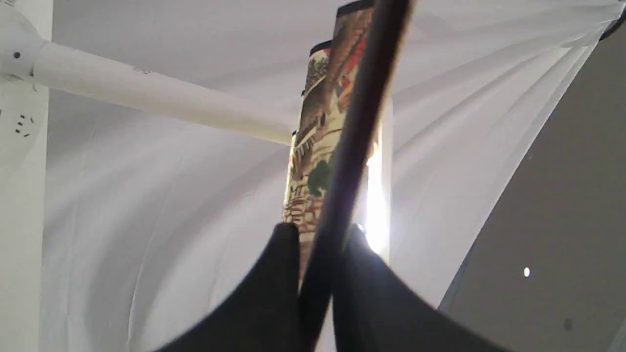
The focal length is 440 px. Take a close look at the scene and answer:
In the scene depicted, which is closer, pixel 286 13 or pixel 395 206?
pixel 286 13

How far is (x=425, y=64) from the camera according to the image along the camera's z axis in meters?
1.262

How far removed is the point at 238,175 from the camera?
1338 mm

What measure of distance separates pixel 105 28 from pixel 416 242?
112.7 centimetres

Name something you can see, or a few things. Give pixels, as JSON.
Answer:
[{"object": "dark guard", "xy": [356, 127]}]

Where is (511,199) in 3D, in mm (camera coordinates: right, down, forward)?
(719, 174, 1563)

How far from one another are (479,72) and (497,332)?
1.102 m

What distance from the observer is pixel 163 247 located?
1400 millimetres

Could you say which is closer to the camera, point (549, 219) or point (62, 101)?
point (62, 101)

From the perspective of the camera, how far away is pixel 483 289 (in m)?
1.700

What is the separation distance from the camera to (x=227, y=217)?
1.384 meters

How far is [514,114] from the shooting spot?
54.48 inches

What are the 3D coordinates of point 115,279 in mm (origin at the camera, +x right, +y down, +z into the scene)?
(-612, 412, 1414)

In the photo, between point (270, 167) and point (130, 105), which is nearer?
point (130, 105)

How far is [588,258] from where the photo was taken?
5.621 ft

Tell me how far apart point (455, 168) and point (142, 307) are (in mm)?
1117

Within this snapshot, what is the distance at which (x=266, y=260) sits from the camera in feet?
0.310

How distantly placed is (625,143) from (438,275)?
782mm
